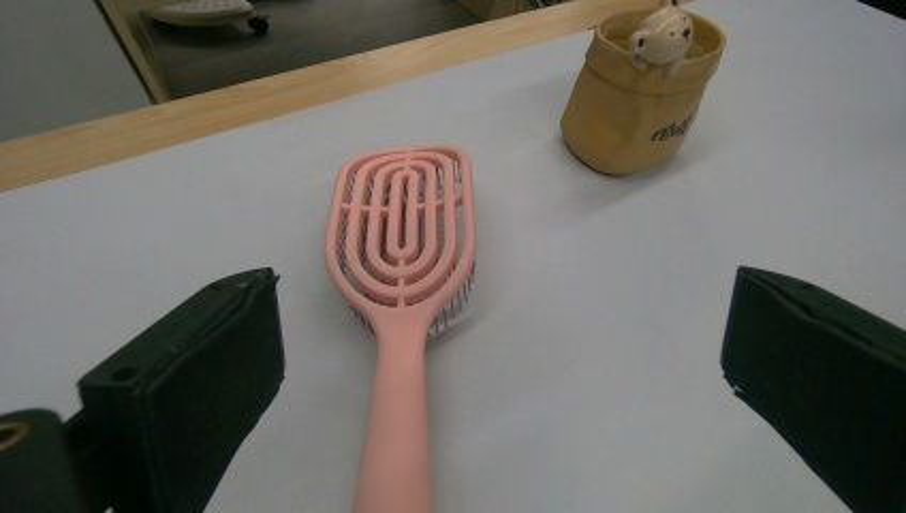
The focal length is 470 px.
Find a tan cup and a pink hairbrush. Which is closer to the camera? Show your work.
Tan cup: at (627, 120), depth ≈ 27.3 cm
Pink hairbrush: at (400, 225), depth ≈ 23.2 cm
Depths: 23.2 < 27.3
Answer: pink hairbrush
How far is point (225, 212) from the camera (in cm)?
27.9
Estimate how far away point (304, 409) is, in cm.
20.4
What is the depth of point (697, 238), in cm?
27.2
